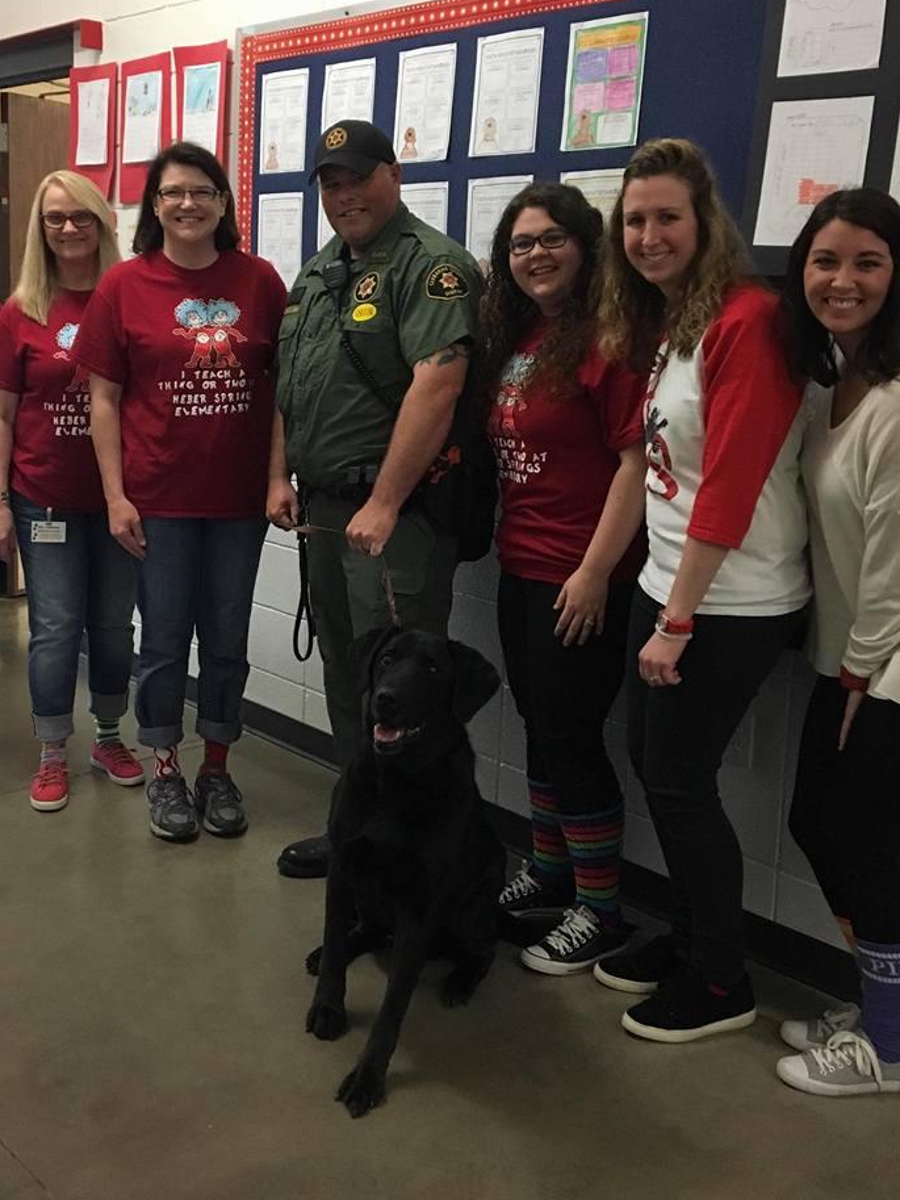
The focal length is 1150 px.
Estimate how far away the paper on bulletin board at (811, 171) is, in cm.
203.3
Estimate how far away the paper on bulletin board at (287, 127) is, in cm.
305.3
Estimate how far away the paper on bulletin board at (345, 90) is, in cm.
286.3
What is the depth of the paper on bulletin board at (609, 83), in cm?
234.8
